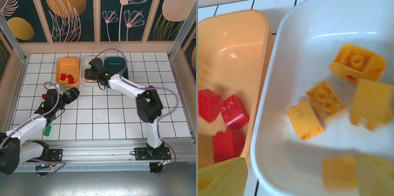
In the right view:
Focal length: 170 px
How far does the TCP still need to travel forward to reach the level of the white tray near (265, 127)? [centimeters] About 9.3 centimeters, forward only.
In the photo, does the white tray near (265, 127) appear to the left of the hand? yes
